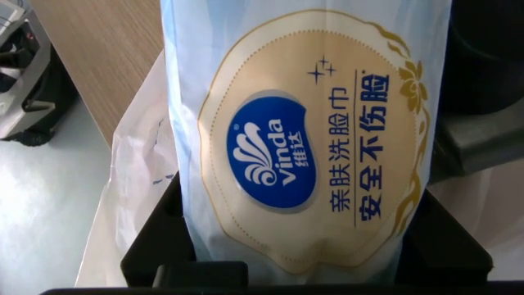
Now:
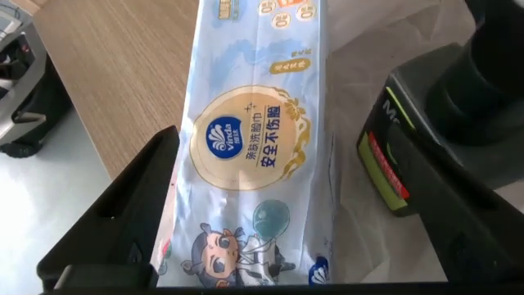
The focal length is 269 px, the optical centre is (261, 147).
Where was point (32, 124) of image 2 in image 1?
[42, 112]
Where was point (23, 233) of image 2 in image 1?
[42, 218]
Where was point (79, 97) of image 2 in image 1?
[79, 75]
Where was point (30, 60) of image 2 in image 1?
[35, 48]
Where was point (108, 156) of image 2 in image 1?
[110, 134]
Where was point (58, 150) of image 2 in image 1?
[69, 138]
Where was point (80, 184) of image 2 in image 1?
[92, 171]
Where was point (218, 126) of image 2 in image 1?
moved
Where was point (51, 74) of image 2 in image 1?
[57, 61]
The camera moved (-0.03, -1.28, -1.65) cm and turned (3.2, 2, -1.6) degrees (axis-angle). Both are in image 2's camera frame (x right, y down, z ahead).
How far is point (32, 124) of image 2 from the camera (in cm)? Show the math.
In image 1: (42, 112)
Lens distortion: small
Corrected for the turn = (42, 112) rotated by (-3.2, -2, 1.6) degrees = (28, 120)
Disparity in x = 28 - 32 = -4 px, too small to triangulate
Depth ≈ 117.1 cm
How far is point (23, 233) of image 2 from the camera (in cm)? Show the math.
In image 1: (42, 218)
Lens distortion: small
Corrected for the turn = (42, 218) rotated by (-3.2, -2, 1.6) degrees = (20, 230)
Disparity in x = 20 - 23 = -3 px, too small to triangulate
Depth ≈ 120.2 cm
